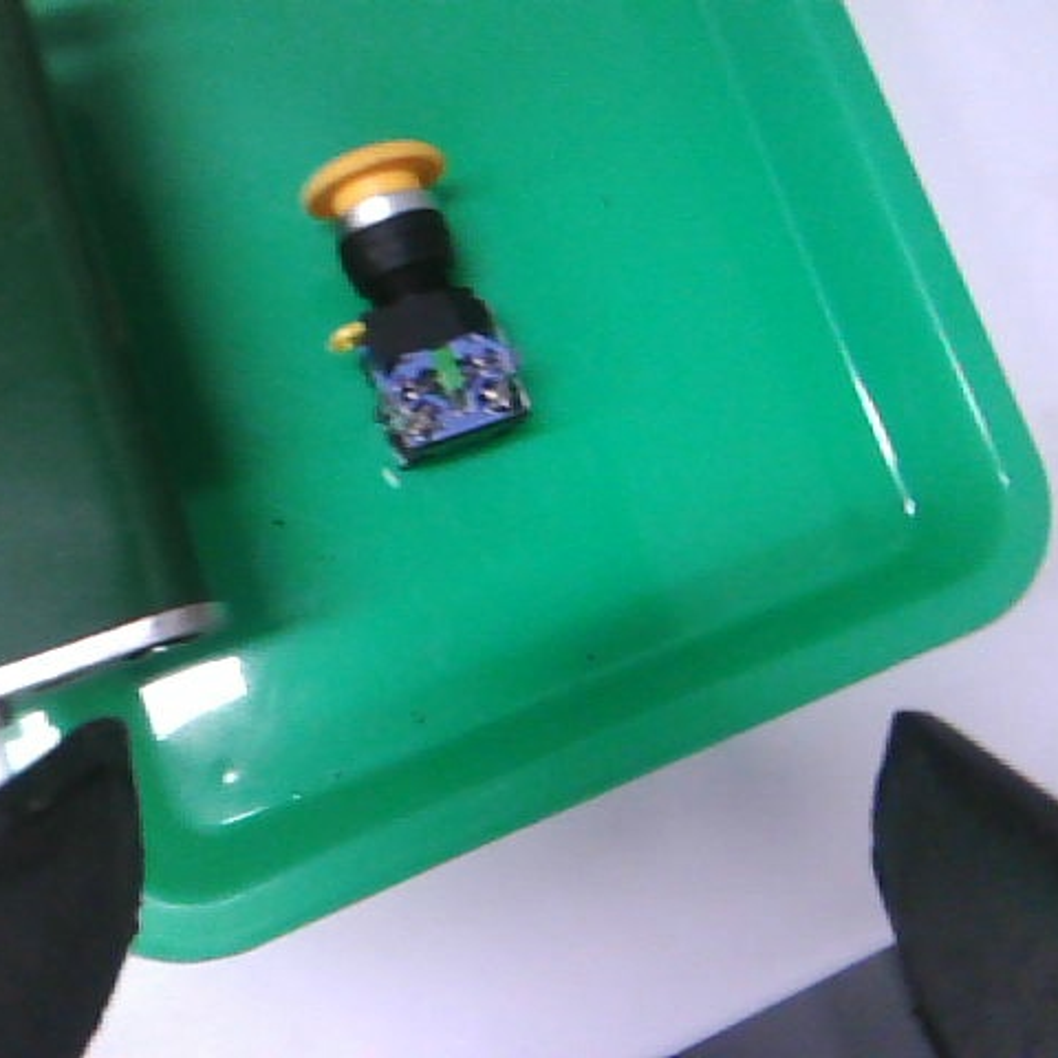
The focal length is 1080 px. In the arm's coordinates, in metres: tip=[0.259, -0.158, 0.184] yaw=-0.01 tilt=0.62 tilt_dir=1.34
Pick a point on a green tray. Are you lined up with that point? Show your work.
Green tray: pixel (768, 490)
Spot straight below the gripper: (441, 788)
Error right in the picture ~ 0.094 m
Error up in the picture ~ 0.080 m
Picture right, in the arm's axes = (cos(yaw), sin(yaw)) = (cos(-0.01), sin(-0.01)) = (1.000, -0.010)
Picture up, in the arm's axes = (-sin(yaw), cos(yaw)) = (0.010, 1.000)
Move = error right * picture right + error up * picture up = 0.094 * (1.000, -0.010) + 0.080 * (0.010, 1.000) = (0.095, 0.079) m
New position = tip + move = (0.259, -0.158) + (0.095, 0.079) = (0.354, -0.079) m
Length of the move = sqrt(0.095**2 + 0.079**2) = 0.124 m
Lined up (within 0.02 m)? 0.124 >= 0.02, so no
